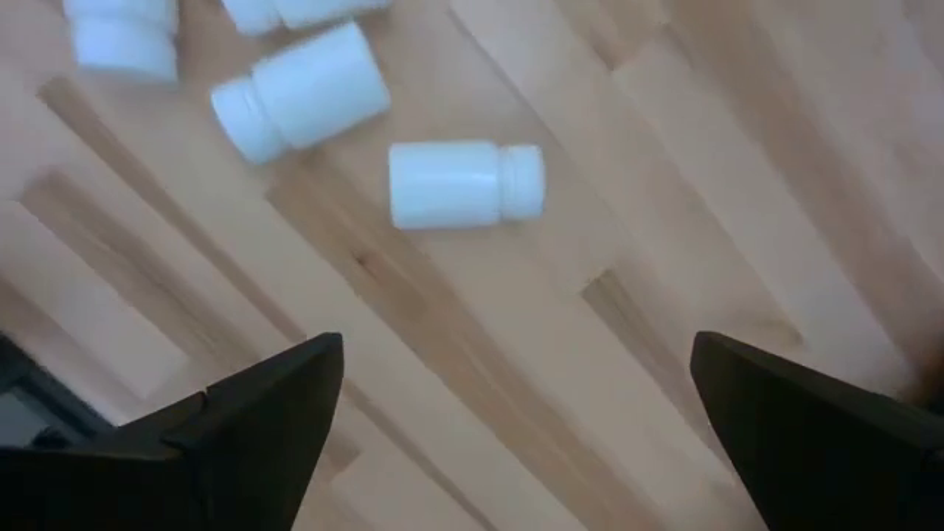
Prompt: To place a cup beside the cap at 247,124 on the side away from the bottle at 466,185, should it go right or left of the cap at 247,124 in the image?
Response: Left

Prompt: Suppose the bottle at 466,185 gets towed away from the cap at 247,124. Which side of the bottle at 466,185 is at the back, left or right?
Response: Left

